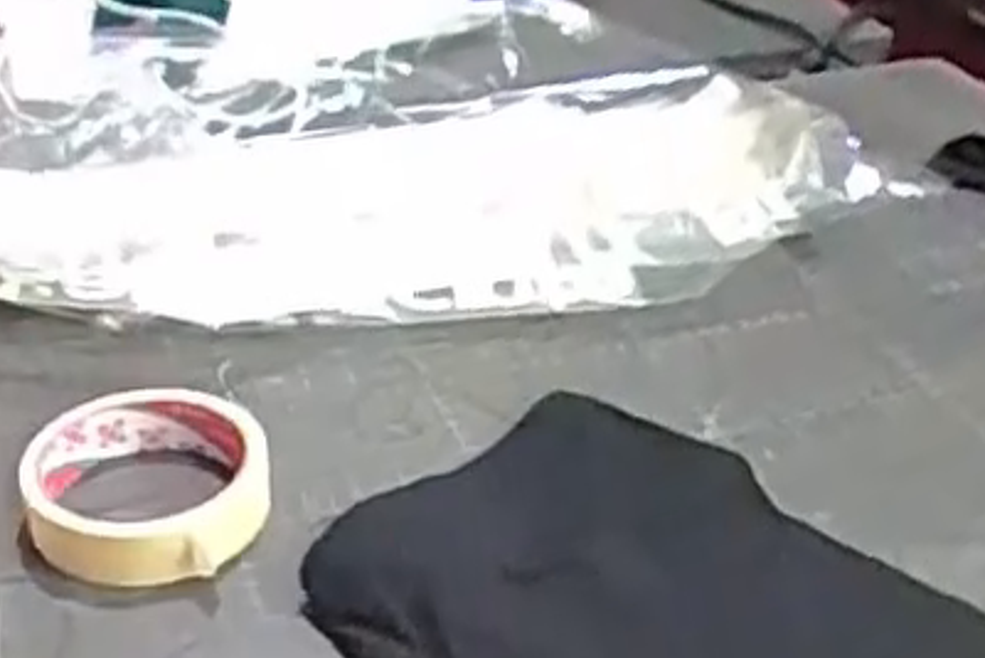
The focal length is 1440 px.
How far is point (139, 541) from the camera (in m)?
0.53
